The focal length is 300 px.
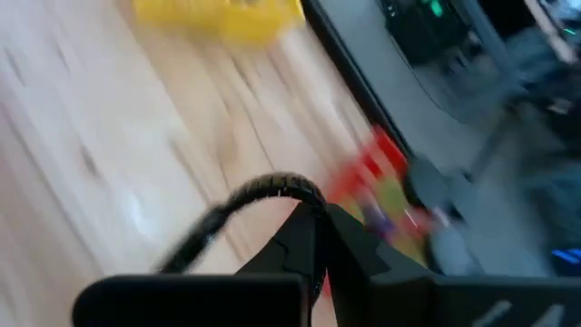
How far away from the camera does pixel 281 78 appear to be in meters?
0.323

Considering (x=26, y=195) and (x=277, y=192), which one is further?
(x=26, y=195)

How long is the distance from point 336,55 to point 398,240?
9.96 inches

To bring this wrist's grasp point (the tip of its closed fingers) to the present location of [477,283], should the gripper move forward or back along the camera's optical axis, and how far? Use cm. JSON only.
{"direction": "back", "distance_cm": 7.4}

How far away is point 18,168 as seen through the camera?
16.9 cm

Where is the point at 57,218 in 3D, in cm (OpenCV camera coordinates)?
(-13.6, 3.1, 17.1)

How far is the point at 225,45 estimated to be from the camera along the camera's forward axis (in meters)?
0.293

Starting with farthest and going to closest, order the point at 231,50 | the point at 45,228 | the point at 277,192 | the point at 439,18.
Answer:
the point at 439,18
the point at 231,50
the point at 45,228
the point at 277,192

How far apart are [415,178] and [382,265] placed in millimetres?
172

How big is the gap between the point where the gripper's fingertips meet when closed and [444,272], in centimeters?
14.1

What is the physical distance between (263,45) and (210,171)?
16.3 centimetres

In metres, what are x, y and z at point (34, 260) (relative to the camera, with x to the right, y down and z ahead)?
(-0.139, 0.051, 0.159)

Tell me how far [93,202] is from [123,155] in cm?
3.7

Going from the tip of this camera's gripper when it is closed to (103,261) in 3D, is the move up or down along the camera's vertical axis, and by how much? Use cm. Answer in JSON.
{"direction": "down", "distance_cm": 3.9}

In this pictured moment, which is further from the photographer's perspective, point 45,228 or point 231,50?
point 231,50

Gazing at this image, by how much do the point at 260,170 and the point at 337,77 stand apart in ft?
0.612

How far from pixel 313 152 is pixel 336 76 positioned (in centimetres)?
12.8

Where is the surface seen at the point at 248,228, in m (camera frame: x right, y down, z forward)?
(-0.034, 0.050, 0.238)

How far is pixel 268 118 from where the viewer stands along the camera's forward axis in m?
0.291

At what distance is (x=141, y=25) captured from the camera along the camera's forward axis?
247 mm

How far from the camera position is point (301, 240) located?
75mm

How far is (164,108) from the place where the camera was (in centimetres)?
23.3

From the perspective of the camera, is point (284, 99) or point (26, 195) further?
point (284, 99)

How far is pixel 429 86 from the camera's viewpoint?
191.1cm

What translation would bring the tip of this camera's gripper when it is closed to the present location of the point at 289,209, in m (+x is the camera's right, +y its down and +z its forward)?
(-0.012, 0.021, 0.157)

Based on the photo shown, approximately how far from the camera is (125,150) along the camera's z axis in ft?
0.674

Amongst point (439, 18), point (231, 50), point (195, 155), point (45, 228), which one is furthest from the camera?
point (439, 18)
